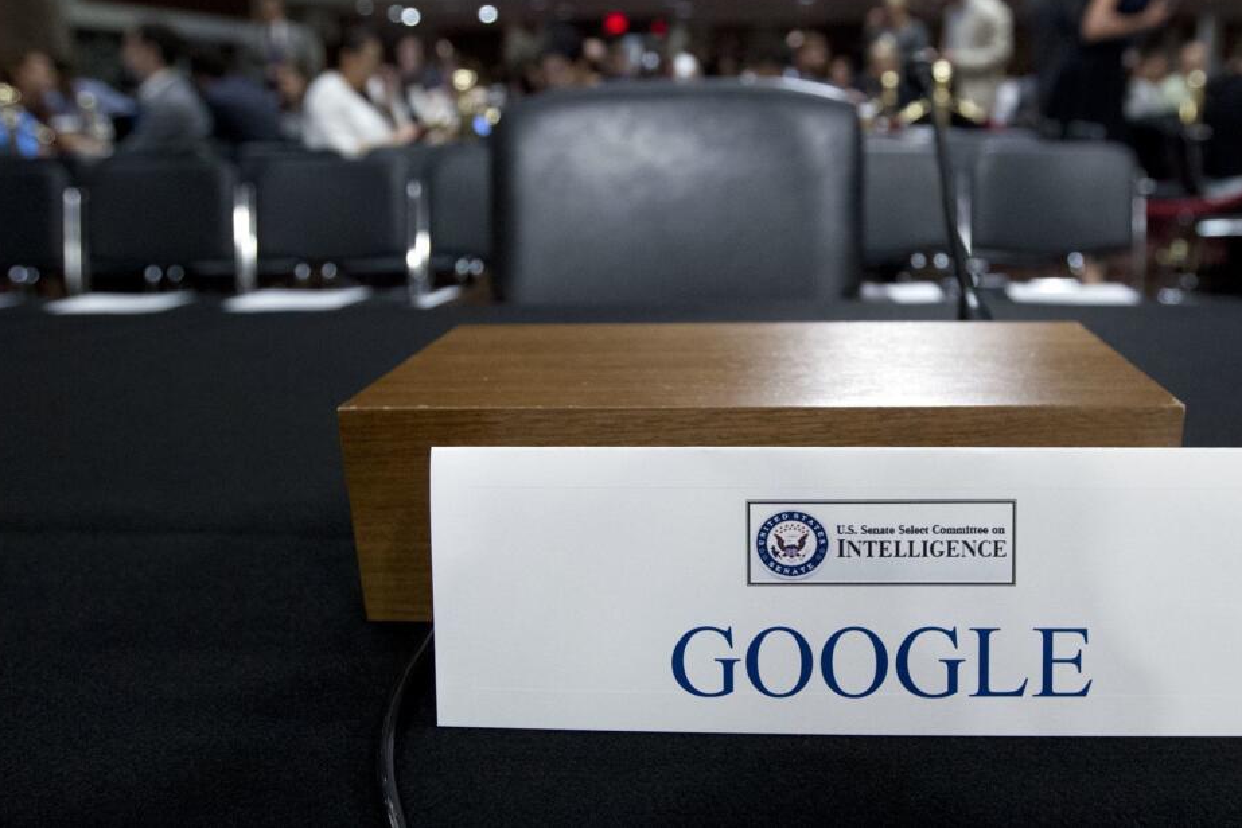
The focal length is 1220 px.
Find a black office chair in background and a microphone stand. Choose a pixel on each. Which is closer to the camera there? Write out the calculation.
Black office chair in background: at (677, 194), depth ≈ 182.9 cm
Microphone stand: at (947, 183), depth ≈ 126.3 cm
Depths: 126.3 < 182.9
Closer: microphone stand
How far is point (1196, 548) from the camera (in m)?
0.736
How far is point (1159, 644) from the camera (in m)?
0.741
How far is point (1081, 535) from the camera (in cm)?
73.7
